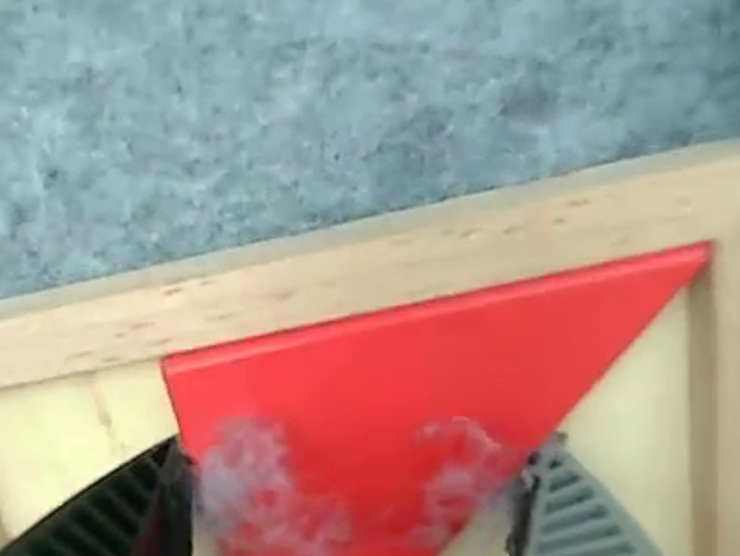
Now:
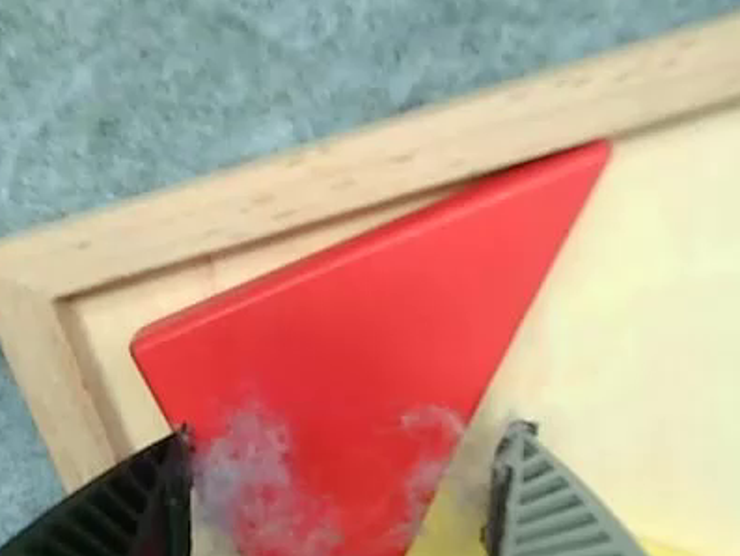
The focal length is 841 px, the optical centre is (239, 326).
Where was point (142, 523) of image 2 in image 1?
on the gripper
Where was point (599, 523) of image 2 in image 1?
on the gripper
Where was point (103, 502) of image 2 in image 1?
on the gripper
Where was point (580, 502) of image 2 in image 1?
on the gripper
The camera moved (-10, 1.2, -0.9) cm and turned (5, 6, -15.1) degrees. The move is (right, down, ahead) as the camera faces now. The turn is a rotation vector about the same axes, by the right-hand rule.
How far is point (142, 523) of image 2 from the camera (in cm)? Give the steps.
In image 1: it moves with the camera, so can't triangulate
Depth by eye ≈ 10.8 cm
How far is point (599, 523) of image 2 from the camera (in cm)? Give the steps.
In image 1: it moves with the camera, so can't triangulate
Depth by eye ≈ 9.9 cm
